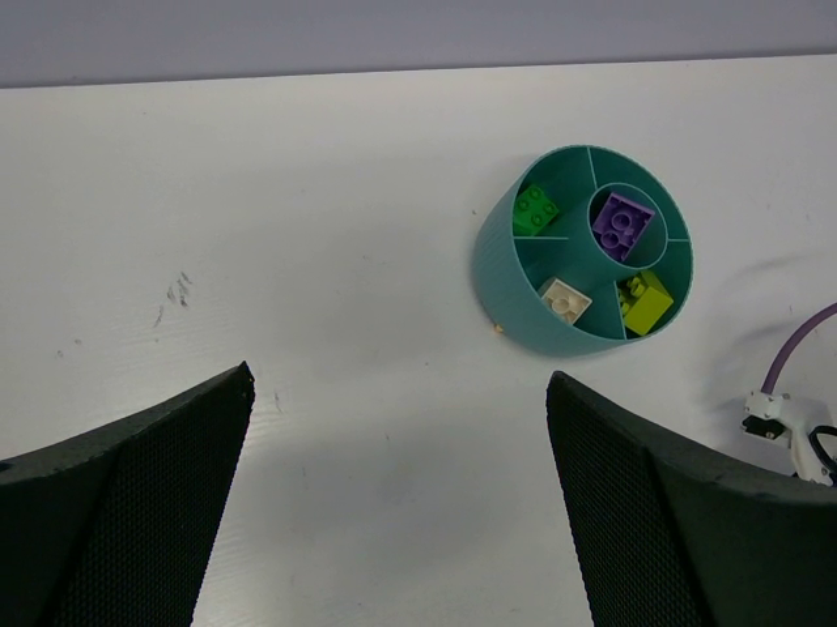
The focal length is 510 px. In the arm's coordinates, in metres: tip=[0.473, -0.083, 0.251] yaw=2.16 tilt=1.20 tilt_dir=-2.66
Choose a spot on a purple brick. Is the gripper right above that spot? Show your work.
Purple brick: pixel (620, 225)
Spot straight below the gripper: (326, 434)
Error right in the picture ≈ 0.181 m
Error up in the picture ≈ 0.138 m
Picture right, in the arm's axes = (cos(yaw), sin(yaw)) = (cos(2.16), sin(2.16)) = (-0.556, 0.831)
Picture up, in the arm's axes = (-sin(yaw), cos(yaw)) = (-0.831, -0.556)
Move = error right × picture right + error up × picture up = 0.181 × (-0.556, 0.831) + 0.138 × (-0.831, -0.556) = (-0.215, 0.074) m
Target = tip + move = (0.473, -0.083) + (-0.215, 0.074) = (0.258, -0.009) m
Length of the move = √((-0.215)² + 0.074²) = 0.227 m
Lined up (within 0.02 m)? 0.227 ≥ 0.02, so no
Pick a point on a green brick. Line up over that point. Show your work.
Green brick: pixel (532, 212)
Spot straight below the gripper: (326, 434)
Error right in the picture ≈ 0.144 m
Error up in the picture ≈ 0.171 m
Picture right, in the arm's axes = (cos(yaw), sin(yaw)) = (cos(2.16), sin(2.16)) = (-0.556, 0.831)
Picture up, in the arm's axes = (-sin(yaw), cos(yaw)) = (-0.831, -0.556)
Move = error right × picture right + error up × picture up = 0.144 × (-0.556, 0.831) + 0.171 × (-0.831, -0.556) = (-0.222, 0.025) m
Target = tip + move = (0.473, -0.083) + (-0.222, 0.025) = (0.251, -0.058) m
Length of the move = √((-0.222)² + 0.025²) = 0.223 m
Already lined up (within 0.02 m)? 0.223 ≥ 0.02, so no
